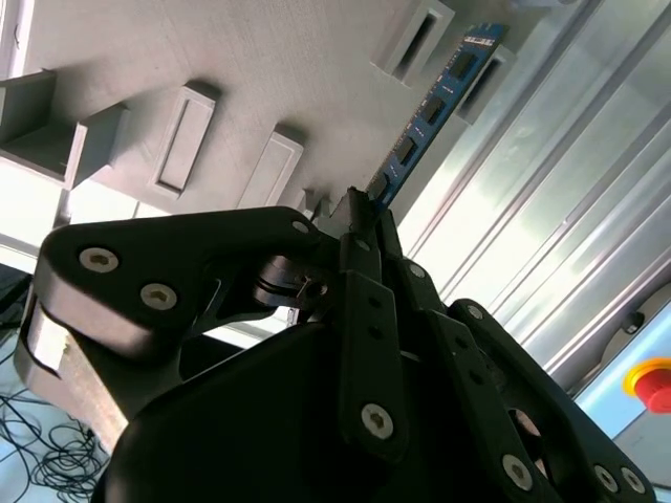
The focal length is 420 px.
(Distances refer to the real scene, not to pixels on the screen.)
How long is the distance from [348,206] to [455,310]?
54 mm

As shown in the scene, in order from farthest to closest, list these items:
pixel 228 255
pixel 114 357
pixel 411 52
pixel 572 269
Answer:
pixel 572 269 → pixel 411 52 → pixel 228 255 → pixel 114 357

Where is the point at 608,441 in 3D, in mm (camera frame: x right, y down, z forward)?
(62, 44, 93)

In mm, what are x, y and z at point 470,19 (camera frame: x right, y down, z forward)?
(65, -110, 197)

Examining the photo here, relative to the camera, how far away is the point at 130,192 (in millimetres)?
232

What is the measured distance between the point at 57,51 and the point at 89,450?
5.481 ft

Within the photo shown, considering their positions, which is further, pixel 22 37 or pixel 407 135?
pixel 22 37

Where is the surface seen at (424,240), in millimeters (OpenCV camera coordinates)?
(57, -5, 263)

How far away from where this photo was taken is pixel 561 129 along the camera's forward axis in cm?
23.1

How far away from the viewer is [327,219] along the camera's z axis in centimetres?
13.9

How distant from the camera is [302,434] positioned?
66 millimetres

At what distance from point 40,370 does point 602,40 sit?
0.872ft

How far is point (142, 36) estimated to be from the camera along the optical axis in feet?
0.63

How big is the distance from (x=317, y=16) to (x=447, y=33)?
63 mm

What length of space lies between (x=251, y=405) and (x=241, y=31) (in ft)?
0.60

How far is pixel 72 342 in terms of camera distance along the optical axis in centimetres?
7.2

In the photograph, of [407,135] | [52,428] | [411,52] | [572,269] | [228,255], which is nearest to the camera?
[228,255]

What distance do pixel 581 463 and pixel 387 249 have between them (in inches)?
2.96

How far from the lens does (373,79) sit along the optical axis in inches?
8.16

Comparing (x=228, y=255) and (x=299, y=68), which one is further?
(x=299, y=68)

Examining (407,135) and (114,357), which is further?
(407,135)

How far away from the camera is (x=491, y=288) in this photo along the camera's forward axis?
285 millimetres

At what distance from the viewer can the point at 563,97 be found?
0.22m
